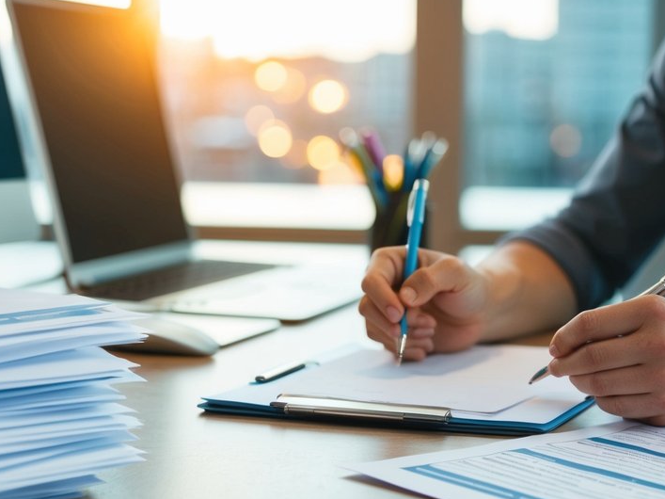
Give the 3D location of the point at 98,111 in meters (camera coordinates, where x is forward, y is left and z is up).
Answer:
(1.64, 0.36, 0.21)

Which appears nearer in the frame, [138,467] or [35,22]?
[138,467]

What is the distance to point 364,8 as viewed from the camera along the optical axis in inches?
110

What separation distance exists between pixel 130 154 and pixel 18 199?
0.39m

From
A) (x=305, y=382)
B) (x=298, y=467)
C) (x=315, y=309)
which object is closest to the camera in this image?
(x=298, y=467)

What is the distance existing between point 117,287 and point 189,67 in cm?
159

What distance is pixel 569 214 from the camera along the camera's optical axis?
1486mm

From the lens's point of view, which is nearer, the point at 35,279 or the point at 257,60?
the point at 35,279

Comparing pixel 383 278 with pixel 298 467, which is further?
pixel 383 278

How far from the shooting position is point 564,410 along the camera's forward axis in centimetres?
85

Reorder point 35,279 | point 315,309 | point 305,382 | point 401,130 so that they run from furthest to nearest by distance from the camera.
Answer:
point 401,130 > point 35,279 > point 315,309 > point 305,382

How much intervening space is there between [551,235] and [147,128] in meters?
0.74

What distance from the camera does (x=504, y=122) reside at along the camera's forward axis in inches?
109

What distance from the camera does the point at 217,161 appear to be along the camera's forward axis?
3.01 meters

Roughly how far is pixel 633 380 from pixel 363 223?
6.59ft

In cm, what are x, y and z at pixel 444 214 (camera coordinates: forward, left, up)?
(272, -30, 9)

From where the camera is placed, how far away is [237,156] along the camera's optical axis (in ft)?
9.86

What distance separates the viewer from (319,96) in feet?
9.55

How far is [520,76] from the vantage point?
2.75m

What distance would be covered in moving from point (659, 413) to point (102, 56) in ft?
3.82

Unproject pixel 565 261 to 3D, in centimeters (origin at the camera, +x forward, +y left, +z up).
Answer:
(139, -32, -2)

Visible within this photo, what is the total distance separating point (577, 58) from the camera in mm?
2734

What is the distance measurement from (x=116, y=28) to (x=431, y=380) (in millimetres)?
1025
